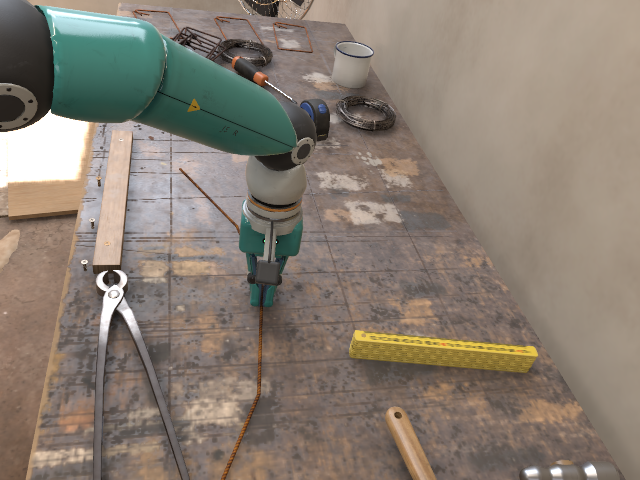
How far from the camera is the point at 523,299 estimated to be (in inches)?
39.10

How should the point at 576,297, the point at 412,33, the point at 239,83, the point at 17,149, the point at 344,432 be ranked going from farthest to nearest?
the point at 17,149
the point at 412,33
the point at 576,297
the point at 344,432
the point at 239,83

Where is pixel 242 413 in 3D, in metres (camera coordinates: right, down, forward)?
(-0.084, 0.189, 0.626)

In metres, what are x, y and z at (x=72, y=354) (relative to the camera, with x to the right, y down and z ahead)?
(-0.280, 0.130, 0.649)

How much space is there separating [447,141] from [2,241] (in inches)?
62.60

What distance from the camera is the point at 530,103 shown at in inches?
38.25

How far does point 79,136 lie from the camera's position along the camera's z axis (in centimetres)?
254.9

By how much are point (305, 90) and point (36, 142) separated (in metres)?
1.675

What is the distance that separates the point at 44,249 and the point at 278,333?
1.589m

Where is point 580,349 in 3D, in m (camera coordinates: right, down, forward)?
(0.388, 0.163, 0.855)

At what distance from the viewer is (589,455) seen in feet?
2.150

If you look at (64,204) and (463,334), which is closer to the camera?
(463,334)

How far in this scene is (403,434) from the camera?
0.592 meters

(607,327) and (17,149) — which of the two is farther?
(17,149)

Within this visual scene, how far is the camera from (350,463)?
0.600 m

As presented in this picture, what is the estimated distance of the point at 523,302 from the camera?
993mm

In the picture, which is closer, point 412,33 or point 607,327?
point 607,327

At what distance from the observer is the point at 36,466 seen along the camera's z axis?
0.546 m

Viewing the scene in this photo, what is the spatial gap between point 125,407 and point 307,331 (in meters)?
0.235

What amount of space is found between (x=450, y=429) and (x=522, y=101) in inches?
23.77

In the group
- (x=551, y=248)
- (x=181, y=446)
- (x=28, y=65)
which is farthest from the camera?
(x=551, y=248)

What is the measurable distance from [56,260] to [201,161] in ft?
4.055

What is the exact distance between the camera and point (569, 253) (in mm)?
878
